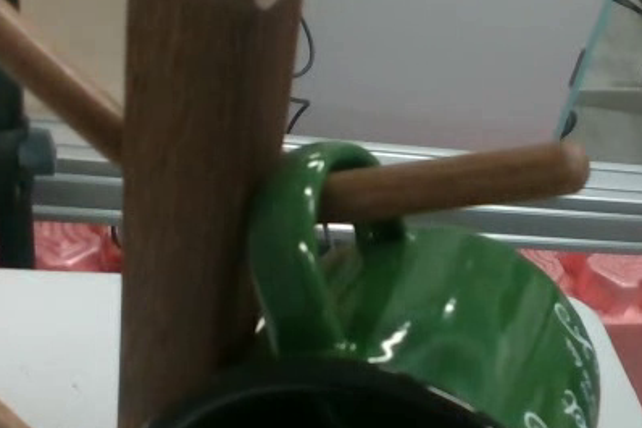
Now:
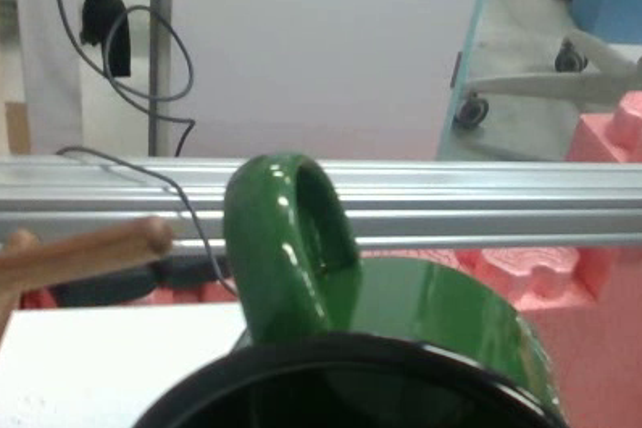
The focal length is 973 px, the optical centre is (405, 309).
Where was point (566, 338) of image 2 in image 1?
out of view
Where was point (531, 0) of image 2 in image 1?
[621, 17]
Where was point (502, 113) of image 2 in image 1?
[589, 127]
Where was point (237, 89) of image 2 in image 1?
[352, 74]
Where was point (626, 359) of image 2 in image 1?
out of view
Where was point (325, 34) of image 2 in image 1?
[446, 22]
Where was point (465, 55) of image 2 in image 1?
[587, 54]
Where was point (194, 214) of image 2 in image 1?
hidden
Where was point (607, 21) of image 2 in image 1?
out of view
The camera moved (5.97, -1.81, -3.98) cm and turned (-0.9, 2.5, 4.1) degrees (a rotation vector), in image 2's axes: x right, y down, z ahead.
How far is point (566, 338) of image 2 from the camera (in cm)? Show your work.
In image 1: out of view, so can't triangulate
Depth ≈ 120.6 cm
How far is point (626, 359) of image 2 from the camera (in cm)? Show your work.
In image 1: out of view, so can't triangulate
Depth ≈ 127.3 cm
